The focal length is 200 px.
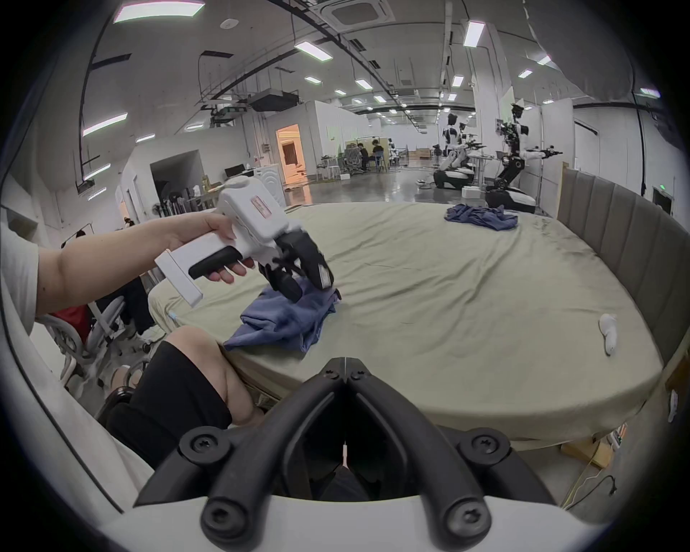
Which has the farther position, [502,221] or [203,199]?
[203,199]

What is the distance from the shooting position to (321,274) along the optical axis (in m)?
0.29

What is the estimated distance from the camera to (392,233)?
0.77 metres

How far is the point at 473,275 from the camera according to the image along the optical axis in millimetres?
474

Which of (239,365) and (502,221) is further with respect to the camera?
(502,221)

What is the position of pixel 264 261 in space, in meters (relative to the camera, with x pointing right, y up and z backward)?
(-0.130, 0.025, -0.316)

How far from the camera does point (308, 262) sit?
28.9cm

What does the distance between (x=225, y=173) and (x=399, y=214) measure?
25.259 ft

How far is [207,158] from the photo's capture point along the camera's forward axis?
532.0 cm

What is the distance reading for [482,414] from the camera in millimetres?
208

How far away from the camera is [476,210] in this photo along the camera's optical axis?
80.4 cm

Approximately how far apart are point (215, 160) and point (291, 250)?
26.648 feet

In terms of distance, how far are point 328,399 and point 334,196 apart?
445.6cm

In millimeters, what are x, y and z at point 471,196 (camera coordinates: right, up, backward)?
(2147, 1360, -2879)

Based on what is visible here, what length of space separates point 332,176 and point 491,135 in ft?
17.12

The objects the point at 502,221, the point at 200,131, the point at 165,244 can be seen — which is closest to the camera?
the point at 165,244

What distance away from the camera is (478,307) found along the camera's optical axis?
383 mm

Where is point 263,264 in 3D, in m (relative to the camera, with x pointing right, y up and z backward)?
(-0.137, 0.020, -0.326)

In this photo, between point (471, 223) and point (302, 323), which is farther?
point (471, 223)

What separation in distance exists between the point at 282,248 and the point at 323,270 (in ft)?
0.23

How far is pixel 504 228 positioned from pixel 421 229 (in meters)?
0.40

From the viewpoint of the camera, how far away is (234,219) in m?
0.26

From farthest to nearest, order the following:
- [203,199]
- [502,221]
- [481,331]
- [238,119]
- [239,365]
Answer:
[238,119] > [203,199] > [502,221] > [239,365] > [481,331]
